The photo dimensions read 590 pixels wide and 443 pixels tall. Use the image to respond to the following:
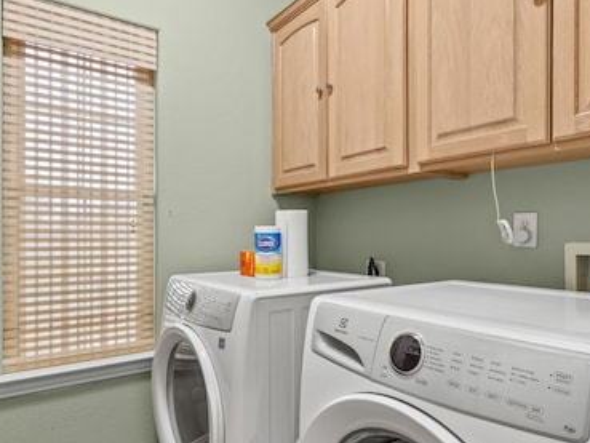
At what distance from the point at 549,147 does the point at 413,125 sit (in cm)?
44

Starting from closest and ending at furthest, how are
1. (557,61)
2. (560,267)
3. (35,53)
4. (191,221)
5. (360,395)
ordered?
1. (360,395)
2. (557,61)
3. (560,267)
4. (35,53)
5. (191,221)

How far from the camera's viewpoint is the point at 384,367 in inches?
32.8

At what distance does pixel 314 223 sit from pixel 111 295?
1131 millimetres

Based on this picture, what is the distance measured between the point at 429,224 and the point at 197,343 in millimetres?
1038

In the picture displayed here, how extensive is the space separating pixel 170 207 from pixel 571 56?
1.55 metres

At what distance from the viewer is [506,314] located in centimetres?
87

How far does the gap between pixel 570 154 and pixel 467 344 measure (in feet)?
2.73

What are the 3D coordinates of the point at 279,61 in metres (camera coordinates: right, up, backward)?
(-0.08, 0.78, -2.14)

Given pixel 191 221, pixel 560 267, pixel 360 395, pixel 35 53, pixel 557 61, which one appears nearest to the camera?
pixel 360 395

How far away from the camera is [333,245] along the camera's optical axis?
89.9 inches

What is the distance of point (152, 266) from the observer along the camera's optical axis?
6.22ft

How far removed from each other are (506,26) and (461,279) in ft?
2.92

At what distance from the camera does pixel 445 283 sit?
1.41m

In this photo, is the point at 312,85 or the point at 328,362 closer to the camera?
the point at 328,362

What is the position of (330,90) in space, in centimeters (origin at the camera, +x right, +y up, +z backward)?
(14, 55, -183)

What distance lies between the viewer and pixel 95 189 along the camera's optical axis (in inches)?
69.2

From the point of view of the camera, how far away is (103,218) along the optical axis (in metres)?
1.77

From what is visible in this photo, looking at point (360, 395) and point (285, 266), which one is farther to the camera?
point (285, 266)

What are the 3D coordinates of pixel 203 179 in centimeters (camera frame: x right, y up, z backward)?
(-44, 19, -204)

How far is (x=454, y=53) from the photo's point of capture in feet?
4.39

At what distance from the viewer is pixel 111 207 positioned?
5.89 feet

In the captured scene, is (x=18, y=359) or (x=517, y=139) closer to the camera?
(x=517, y=139)
